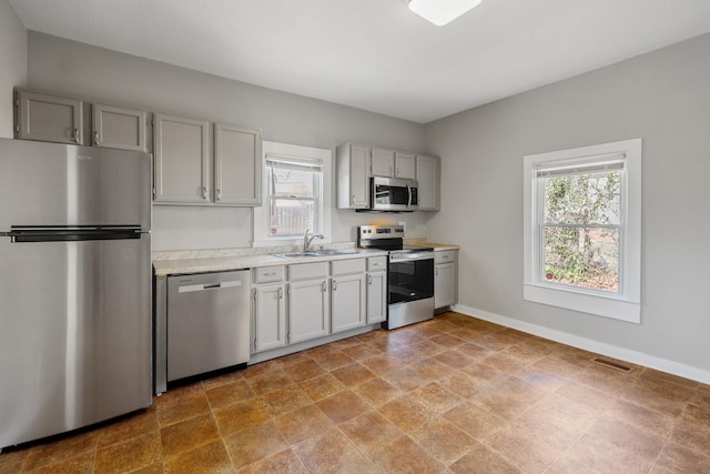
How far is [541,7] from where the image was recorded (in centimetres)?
224

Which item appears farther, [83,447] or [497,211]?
[497,211]

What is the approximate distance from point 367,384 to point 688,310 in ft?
8.90

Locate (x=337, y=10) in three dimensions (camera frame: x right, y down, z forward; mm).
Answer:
(-122, -1603, 2297)

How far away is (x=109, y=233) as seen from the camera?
2.01m

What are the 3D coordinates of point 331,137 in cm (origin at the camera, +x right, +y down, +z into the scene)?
(-30, -125, 406)

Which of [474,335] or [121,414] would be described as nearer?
[121,414]

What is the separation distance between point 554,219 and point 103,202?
13.3 ft

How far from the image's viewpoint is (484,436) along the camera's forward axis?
6.38 feet

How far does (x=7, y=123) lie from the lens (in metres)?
2.19

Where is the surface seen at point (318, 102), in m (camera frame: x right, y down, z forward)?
(-0.44, -1.64, 3.95)

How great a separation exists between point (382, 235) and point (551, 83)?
2556 millimetres

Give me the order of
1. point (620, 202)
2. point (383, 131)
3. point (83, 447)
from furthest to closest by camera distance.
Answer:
point (383, 131) → point (620, 202) → point (83, 447)

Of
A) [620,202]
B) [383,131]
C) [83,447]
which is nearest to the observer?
[83,447]

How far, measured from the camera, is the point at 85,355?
195cm

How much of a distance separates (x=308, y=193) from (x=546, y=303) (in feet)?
9.75

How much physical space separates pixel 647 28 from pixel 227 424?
13.6 ft

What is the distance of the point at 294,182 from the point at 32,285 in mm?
2458

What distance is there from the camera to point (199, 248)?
3156 mm

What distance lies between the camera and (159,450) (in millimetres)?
1823

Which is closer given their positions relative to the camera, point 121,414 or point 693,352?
point 121,414

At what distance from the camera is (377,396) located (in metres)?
2.38

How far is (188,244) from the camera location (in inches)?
122
